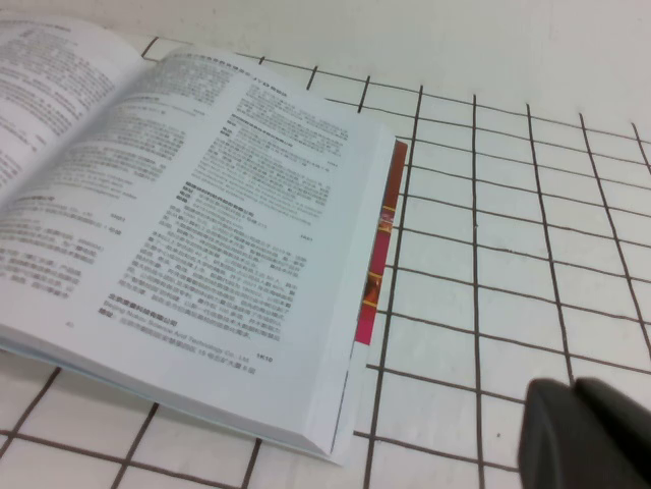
[request] What distance is the spot at 511,65 from the camera at?
a: 34.1 inches b: 21.3 inches c: 54.6 inches d: 87.3 inches
[reply] b
[request] For the log: distance between the spot at 51,56 and the spot at 349,310?
a: 7.6 inches b: 13.1 inches c: 4.4 inches
[reply] b
[request] Distance of the spot at 442,139 from the lens?
a: 19.5 inches b: 8.9 inches c: 4.1 inches
[reply] a
[request] Tell me which of the spot at 132,457 and the spot at 51,56 sits nearer to the lens.
a: the spot at 51,56 b: the spot at 132,457
[reply] b
